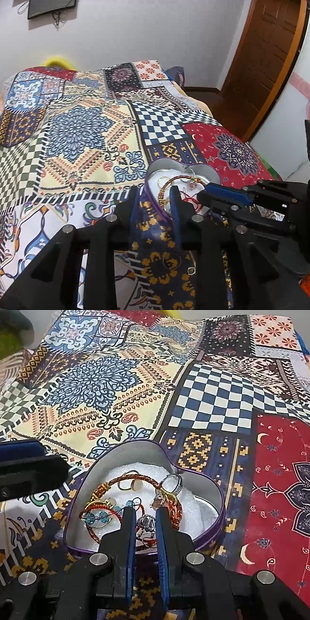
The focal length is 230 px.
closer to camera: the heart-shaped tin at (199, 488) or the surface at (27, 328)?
the heart-shaped tin at (199, 488)
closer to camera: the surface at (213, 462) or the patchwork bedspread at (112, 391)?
the surface at (213, 462)
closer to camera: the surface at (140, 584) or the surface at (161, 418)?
the surface at (140, 584)
